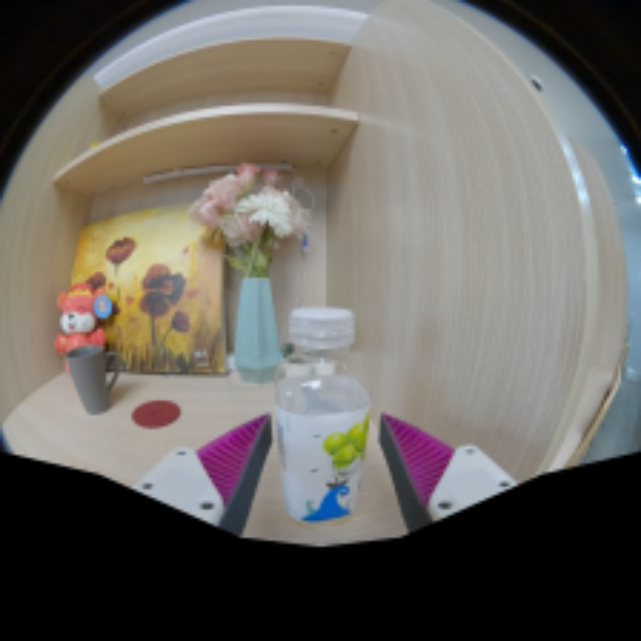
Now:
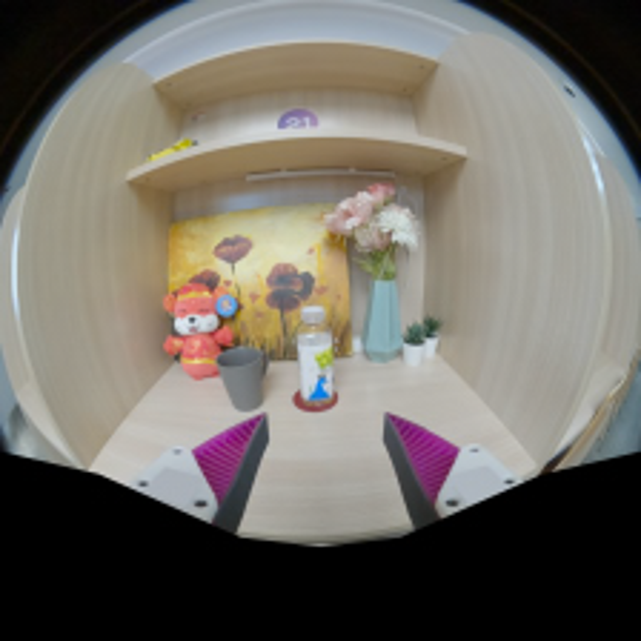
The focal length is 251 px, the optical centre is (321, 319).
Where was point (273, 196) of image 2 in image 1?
[166, 197]
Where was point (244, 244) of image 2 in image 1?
[129, 246]
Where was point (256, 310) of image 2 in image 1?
[130, 315]
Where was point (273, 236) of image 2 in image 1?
[154, 236]
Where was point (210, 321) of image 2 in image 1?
[85, 320]
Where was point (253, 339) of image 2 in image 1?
[126, 346]
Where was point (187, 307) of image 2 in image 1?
[70, 304]
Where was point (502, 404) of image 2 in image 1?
hidden
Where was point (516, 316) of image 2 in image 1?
[414, 294]
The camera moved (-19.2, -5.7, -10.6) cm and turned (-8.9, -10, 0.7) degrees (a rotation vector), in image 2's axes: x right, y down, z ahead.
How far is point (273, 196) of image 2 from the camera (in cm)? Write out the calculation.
In image 1: (166, 197)
Lens distortion: too large to triangulate
Depth by eye ~ 62.2 cm
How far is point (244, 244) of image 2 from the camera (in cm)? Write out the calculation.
In image 1: (129, 246)
Lens distortion: too large to triangulate
Depth by eye ~ 60.8 cm
